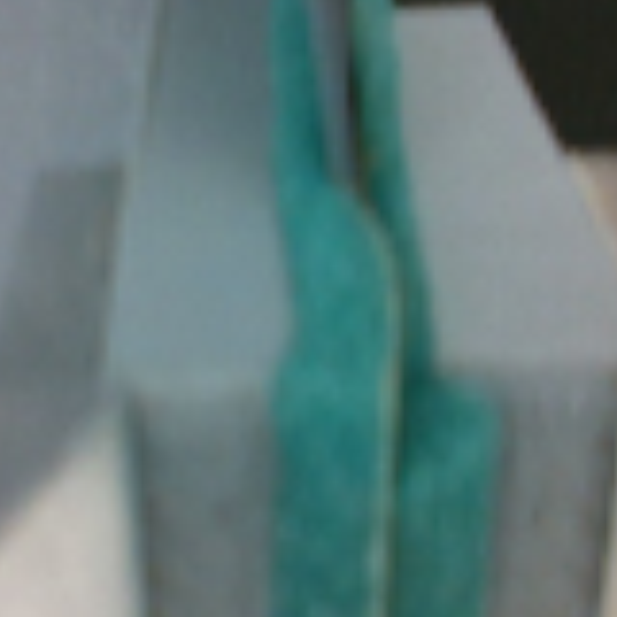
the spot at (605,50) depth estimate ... 19.0 cm
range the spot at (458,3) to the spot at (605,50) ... 3.0 cm
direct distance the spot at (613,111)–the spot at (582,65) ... 1.0 cm
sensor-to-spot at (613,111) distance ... 19.4 cm
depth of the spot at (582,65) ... 19.1 cm
